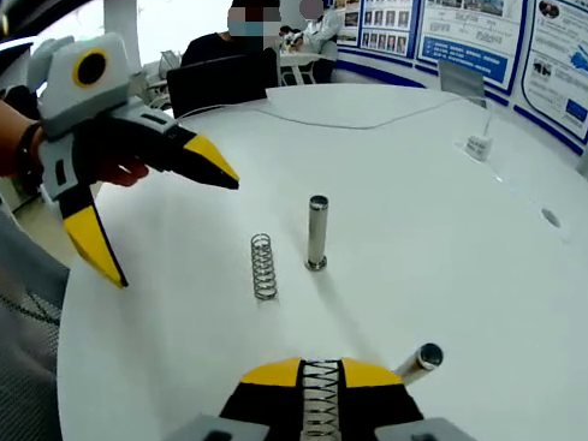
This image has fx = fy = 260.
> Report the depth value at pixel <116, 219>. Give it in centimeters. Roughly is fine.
24 centimeters.
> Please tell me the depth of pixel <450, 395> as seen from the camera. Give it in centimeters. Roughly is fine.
10 centimeters.
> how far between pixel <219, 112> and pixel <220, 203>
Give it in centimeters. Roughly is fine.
35 centimeters.
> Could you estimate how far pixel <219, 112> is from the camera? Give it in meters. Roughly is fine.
0.50 meters.
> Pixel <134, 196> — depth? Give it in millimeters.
272 millimeters.
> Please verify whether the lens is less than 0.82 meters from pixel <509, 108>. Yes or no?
No.
